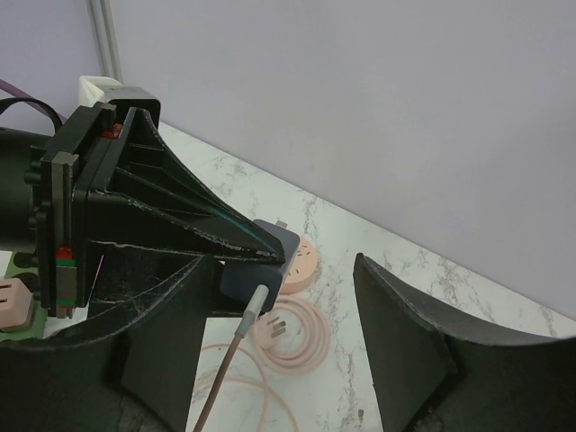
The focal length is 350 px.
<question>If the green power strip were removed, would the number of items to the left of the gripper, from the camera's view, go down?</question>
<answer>yes</answer>
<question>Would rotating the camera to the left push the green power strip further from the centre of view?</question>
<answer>no</answer>
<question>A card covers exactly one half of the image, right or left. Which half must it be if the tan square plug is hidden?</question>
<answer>left</answer>
